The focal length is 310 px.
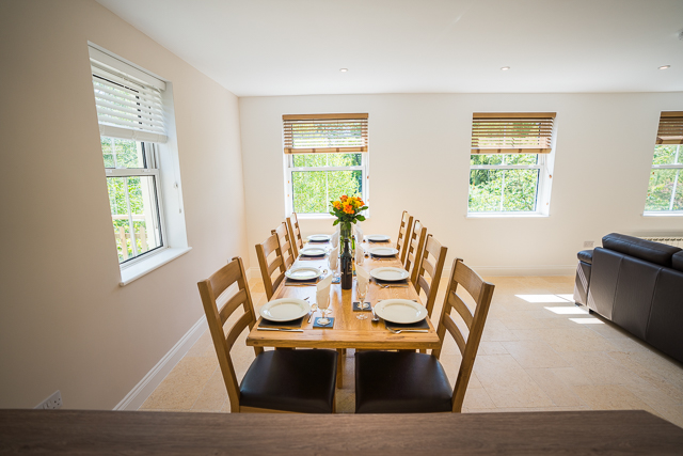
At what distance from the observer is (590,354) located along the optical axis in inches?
94.0

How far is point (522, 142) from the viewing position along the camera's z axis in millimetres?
3965

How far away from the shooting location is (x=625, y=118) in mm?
3832

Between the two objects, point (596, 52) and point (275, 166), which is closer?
point (596, 52)

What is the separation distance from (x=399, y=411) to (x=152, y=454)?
992 millimetres

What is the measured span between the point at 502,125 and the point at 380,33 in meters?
2.53

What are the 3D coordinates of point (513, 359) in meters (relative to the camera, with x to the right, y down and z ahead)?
(1.30, 0.99, 2.34)

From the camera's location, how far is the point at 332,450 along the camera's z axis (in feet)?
1.85

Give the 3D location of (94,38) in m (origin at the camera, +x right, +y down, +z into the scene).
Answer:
(-1.30, -1.00, 1.64)

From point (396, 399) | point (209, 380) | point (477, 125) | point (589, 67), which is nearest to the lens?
point (396, 399)

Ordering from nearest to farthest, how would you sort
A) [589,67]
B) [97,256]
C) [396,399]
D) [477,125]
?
1. [396,399]
2. [97,256]
3. [589,67]
4. [477,125]

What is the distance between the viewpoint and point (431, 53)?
2.49m

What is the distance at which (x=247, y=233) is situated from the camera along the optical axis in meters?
4.11

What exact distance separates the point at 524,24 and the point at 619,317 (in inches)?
97.7

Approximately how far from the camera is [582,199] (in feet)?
13.1

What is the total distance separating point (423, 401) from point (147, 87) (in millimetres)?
2575

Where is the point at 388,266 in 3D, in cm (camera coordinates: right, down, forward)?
(33, 27, 217)

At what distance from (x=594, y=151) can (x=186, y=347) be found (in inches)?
198

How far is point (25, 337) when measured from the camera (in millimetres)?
1260

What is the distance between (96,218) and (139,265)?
549mm

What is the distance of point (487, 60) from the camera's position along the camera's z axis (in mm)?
2652

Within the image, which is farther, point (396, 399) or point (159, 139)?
point (159, 139)

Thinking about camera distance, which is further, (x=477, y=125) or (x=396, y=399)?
(x=477, y=125)
